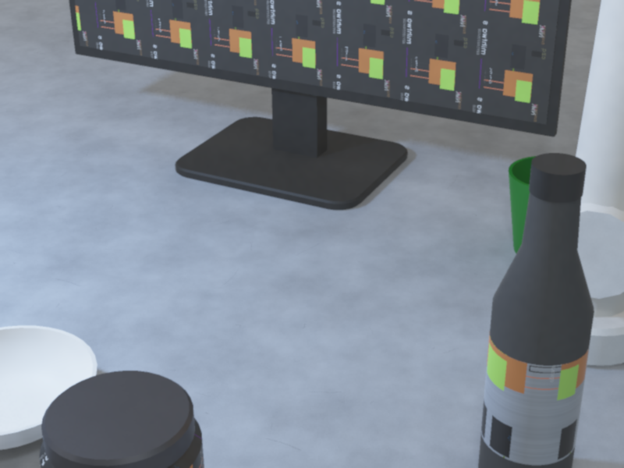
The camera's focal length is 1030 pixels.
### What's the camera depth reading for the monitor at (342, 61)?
105.1 centimeters.

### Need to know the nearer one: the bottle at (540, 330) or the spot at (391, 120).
The bottle at (540, 330).

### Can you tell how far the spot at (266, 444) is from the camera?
72.1 centimeters.

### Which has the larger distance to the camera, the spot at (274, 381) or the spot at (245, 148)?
The spot at (245, 148).

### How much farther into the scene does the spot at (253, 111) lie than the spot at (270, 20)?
21.1 centimeters.

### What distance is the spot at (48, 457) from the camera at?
49.8 centimeters.

